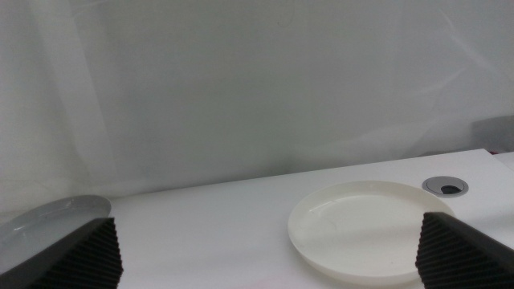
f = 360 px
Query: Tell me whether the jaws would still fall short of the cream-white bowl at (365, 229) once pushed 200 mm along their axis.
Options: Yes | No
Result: Yes
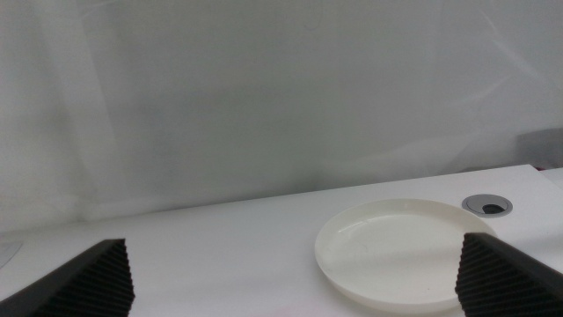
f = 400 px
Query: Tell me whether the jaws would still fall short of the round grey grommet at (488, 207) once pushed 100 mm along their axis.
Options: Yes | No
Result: Yes
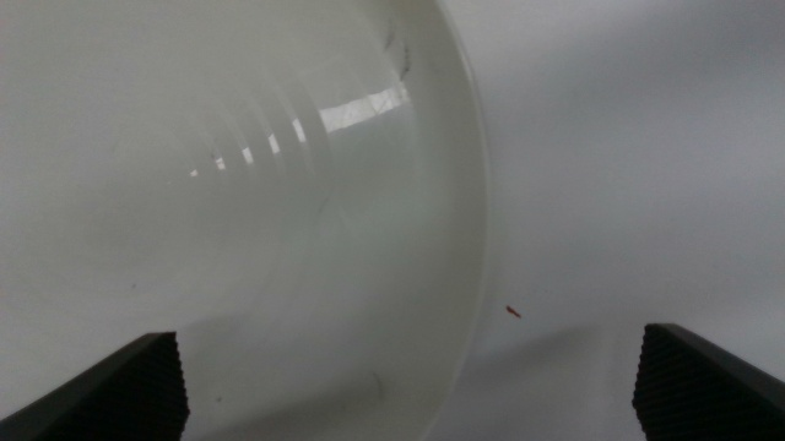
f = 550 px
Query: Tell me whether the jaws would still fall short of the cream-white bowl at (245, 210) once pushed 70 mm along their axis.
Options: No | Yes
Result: No
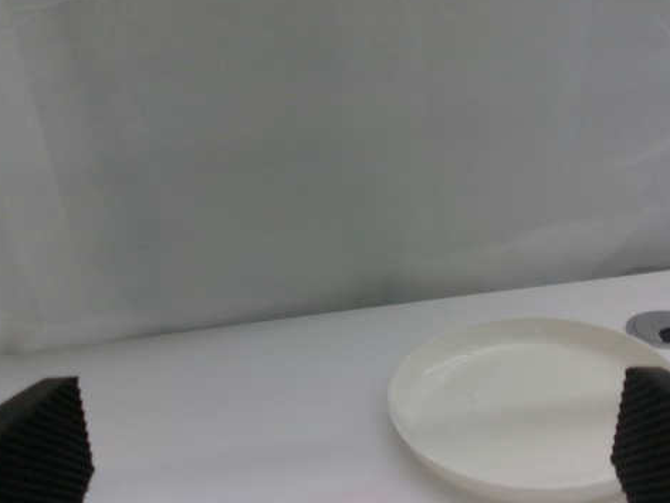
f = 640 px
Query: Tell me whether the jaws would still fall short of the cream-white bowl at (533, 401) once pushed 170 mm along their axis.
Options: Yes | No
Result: Yes
